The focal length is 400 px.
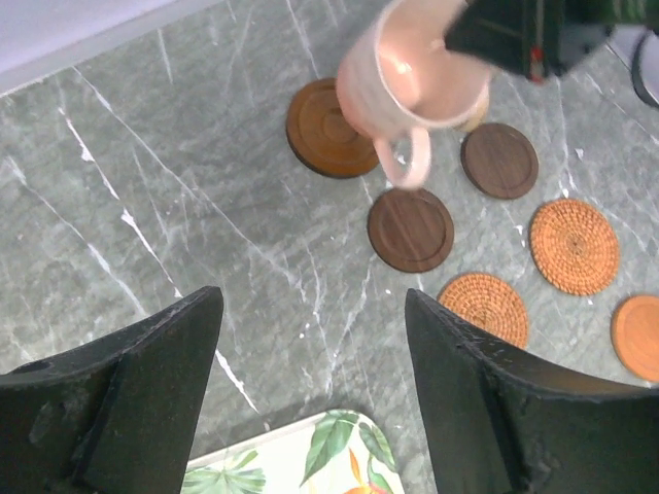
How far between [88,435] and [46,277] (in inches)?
13.61

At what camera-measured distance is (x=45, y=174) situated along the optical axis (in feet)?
1.19

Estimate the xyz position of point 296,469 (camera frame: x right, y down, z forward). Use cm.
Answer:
(-2.7, 18.6, 33.9)

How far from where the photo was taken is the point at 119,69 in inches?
15.62

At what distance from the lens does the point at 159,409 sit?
0.301 ft

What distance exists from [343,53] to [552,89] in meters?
0.26

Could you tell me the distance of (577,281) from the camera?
0.42 m

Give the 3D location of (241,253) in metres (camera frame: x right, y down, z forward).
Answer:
(-0.081, 0.004, 0.377)

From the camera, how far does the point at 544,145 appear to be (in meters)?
0.46

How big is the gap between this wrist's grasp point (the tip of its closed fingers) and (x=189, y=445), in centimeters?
6.6

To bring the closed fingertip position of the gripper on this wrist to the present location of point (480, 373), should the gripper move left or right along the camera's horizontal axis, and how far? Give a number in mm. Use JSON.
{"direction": "right", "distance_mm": 26}

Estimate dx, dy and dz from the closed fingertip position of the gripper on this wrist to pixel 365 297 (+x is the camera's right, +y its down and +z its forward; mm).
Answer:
(34, 27, 237)

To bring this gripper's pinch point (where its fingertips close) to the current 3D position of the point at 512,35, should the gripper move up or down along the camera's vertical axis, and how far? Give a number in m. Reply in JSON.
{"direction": "up", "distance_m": 0.145}

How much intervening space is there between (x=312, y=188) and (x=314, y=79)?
12.4 centimetres

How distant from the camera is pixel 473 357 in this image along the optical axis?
0.268 ft

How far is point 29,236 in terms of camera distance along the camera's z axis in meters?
0.35

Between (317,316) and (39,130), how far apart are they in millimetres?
312

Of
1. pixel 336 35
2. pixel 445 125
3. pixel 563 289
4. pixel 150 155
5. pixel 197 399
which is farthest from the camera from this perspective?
pixel 336 35

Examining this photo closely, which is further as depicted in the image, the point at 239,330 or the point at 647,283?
the point at 647,283

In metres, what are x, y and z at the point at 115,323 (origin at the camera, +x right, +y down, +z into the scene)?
(-0.183, 0.064, 0.346)

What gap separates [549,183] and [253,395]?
15.18 inches

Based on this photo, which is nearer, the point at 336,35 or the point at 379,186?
the point at 379,186

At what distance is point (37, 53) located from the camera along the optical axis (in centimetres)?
38.4

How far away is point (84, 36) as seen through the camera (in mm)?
398

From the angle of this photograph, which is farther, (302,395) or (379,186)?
(379,186)

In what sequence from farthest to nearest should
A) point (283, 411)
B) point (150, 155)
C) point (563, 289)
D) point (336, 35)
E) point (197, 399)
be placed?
point (336, 35) → point (563, 289) → point (150, 155) → point (283, 411) → point (197, 399)

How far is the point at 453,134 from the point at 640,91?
273 mm
